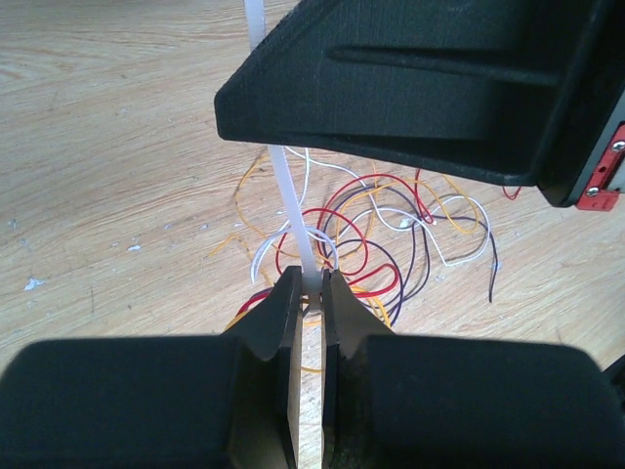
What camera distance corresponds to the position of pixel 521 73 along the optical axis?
0.08 meters

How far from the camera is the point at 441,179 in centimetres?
38.1

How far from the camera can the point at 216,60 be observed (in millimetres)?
315

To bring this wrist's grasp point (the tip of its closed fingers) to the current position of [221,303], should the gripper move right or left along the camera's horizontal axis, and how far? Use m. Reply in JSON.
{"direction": "left", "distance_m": 0.065}

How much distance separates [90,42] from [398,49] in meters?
0.29

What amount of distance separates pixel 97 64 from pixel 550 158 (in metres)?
0.31

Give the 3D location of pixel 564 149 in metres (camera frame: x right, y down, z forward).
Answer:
(0.053, -0.018, 0.080)

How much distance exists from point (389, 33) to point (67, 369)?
0.09 m

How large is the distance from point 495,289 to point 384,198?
15.5 centimetres

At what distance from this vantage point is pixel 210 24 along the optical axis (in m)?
0.32

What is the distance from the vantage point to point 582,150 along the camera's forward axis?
0.245 ft

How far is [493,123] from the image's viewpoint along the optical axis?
9.4 cm

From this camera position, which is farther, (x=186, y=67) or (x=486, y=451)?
(x=186, y=67)

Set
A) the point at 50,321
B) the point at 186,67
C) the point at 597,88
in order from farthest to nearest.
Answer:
the point at 186,67
the point at 50,321
the point at 597,88

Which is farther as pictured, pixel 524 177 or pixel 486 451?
pixel 524 177

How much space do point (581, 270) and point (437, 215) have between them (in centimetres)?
20.4

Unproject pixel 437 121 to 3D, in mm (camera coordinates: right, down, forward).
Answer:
(31, -28, 95)

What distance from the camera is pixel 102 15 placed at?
11.35 inches

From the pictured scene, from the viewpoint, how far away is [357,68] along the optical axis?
0.09 m

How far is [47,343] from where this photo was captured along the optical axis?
34 mm

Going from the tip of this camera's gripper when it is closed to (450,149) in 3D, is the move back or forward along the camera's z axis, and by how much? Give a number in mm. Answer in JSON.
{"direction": "back", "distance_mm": 54}

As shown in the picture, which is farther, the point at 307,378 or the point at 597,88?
the point at 307,378

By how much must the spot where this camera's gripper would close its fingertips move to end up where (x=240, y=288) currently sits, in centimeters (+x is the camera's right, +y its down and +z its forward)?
(-5.1, 2.4, 15.4)

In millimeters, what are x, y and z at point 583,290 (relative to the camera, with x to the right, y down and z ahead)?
(310, 63, 433)

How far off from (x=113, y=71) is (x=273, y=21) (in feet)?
0.47

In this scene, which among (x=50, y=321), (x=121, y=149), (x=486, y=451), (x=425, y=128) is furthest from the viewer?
(x=121, y=149)

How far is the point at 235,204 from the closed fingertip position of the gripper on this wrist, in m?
0.17
